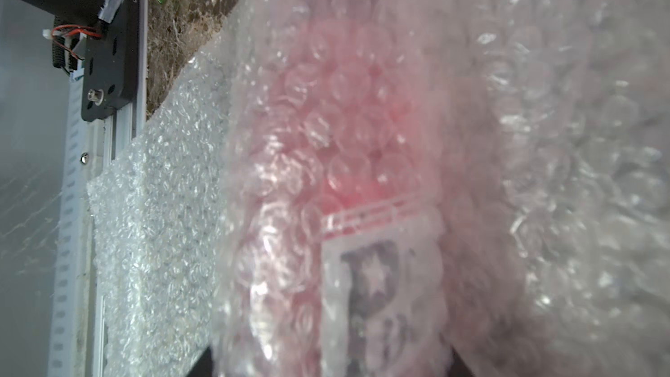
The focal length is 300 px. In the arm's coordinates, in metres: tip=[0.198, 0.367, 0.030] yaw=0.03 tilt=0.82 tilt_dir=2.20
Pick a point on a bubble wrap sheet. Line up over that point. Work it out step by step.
Bubble wrap sheet: pixel (154, 196)
Where the gripper would land: (358, 314)
Offset right in the picture ≈ -0.146 m
Offset up in the picture ≈ 0.047 m
Picture right, in the arm's axes = (cos(yaw), sin(yaw)) = (cos(0.03), sin(0.03)) = (1.000, 0.030)
Picture up, in the arm's axes = (-sin(yaw), cos(yaw)) = (-0.030, 1.000)
Move = offset right × picture right + offset up × picture up = -0.146 × (1.000, 0.030) + 0.047 × (-0.030, 1.000) = (-0.147, 0.043) m
Goal = tip + move = (0.198, 0.367) + (-0.147, 0.043) = (0.051, 0.410) m
Distance to move = √((-0.147)² + 0.043²) = 0.153 m
Already lined up (within 0.02 m)? 0.153 ≥ 0.02, so no
